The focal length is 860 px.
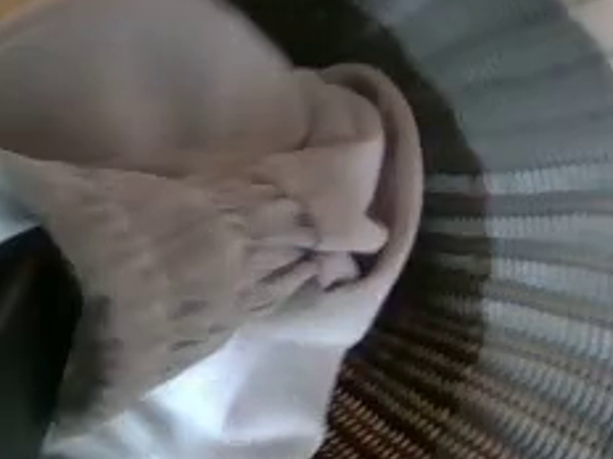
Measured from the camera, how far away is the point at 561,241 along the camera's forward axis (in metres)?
0.533

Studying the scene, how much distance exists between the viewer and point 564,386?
536mm

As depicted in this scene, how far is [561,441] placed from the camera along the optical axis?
53.1 cm

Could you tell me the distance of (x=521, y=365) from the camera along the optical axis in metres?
0.558
